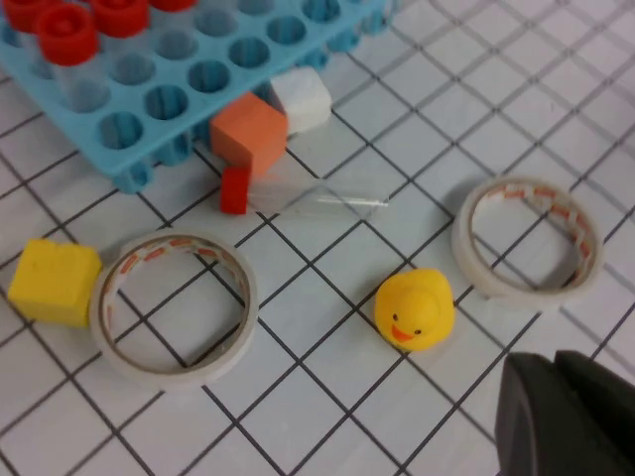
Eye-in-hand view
Check the photo: how much farther is the surface at (x=602, y=230) than the surface at (x=213, y=324)? About 0.067 m
I need the actual distance from the surface at (x=213, y=324) to the surface at (x=129, y=252), not the on-screen one. About 0.065 m
What's the depth to the surface at (x=436, y=407)? About 0.348 m
From the camera, how far is the surface at (x=83, y=180)? About 0.394 m
From the camera, how far is the surface at (x=192, y=180)? About 0.404 m
